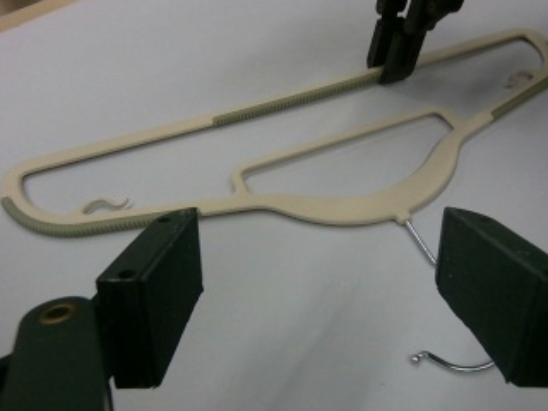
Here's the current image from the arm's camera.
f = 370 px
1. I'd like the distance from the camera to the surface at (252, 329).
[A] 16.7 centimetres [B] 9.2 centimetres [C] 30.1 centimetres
A
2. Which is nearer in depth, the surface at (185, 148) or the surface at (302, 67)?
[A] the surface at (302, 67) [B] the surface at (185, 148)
B
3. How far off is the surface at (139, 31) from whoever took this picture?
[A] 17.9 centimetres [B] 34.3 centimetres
B
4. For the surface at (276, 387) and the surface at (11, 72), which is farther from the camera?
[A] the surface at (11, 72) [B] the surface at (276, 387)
A
